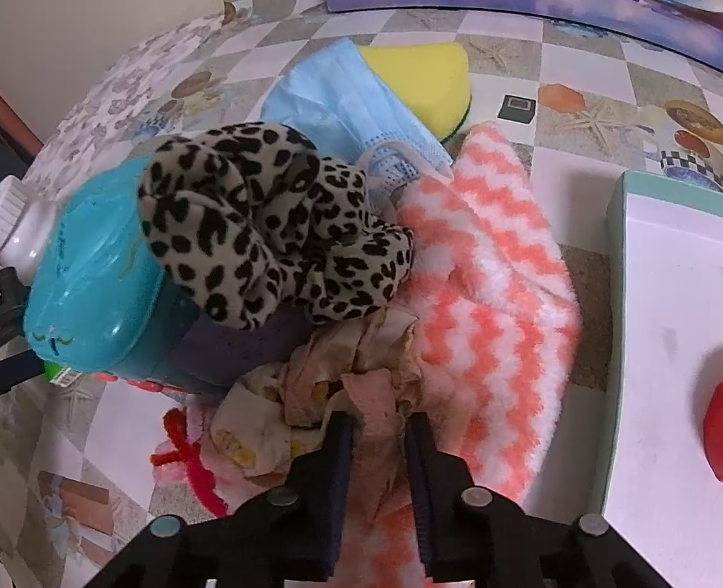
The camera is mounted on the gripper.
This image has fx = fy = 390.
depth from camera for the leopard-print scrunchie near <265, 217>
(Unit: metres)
0.105
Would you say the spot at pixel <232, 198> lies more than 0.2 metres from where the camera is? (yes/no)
No.
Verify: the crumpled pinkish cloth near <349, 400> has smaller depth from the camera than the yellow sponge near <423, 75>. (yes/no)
Yes.
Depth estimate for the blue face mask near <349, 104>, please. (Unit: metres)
0.163
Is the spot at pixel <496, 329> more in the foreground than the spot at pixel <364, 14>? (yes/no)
Yes.
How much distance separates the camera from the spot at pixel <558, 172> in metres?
0.170
